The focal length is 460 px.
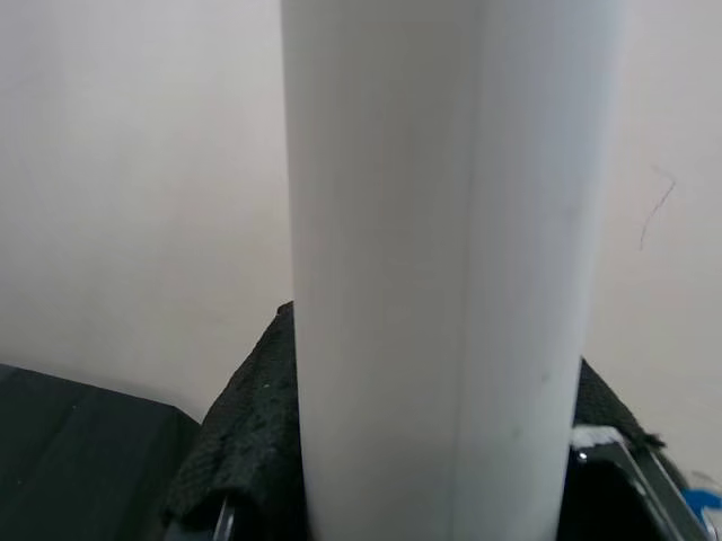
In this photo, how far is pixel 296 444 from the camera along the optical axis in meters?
0.061

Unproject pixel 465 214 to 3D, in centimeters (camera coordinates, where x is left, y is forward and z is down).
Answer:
(-1.2, 5.3, -0.6)

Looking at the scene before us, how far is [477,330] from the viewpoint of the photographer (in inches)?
2.27

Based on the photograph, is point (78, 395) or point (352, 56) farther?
point (78, 395)

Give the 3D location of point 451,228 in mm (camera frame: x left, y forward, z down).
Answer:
(-11, 54, -5)

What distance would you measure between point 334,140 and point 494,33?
0.020m

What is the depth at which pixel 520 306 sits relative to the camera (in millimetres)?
57

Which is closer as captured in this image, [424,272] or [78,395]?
[424,272]

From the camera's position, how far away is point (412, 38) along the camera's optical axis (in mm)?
48

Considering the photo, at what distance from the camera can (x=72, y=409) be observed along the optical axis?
1.501ft

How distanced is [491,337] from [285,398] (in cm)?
2.9

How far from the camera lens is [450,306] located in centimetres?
5.7

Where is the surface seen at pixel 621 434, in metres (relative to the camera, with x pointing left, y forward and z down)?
(-0.036, 0.065, 0.023)

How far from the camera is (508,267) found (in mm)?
56

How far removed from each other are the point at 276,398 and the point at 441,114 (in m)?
0.042

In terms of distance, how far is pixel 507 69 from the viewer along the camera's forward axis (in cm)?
4.9

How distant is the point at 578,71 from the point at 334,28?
0.090 ft

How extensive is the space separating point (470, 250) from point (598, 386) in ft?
0.115

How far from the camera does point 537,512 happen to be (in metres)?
0.062

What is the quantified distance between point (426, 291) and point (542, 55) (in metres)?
0.029
